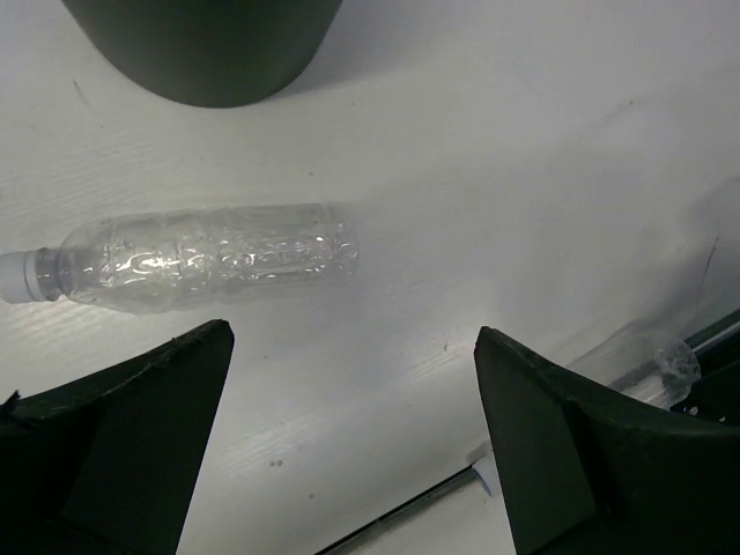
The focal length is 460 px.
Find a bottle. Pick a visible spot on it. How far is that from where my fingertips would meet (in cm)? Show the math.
Where the fingertips would meet: pixel (351, 332), depth ≈ 14.9 cm
Bottle: pixel (142, 263), depth ≈ 28.4 cm
Ahead = object depth - fingertip depth = 28.4 - 14.9 = 13.5 cm
Right of the fingertips ≈ -13.7 cm
Down from the fingertips ≈ -2.8 cm
Distance = √(ahead² + right² + down²) = √(13.5² + (-13.7)² + (-2.8)²) = 19.4 cm
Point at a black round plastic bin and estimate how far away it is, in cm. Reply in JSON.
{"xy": [201, 52], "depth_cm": 22.6}
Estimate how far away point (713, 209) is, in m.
0.469
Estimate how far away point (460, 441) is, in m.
0.393
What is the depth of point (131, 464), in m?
0.091
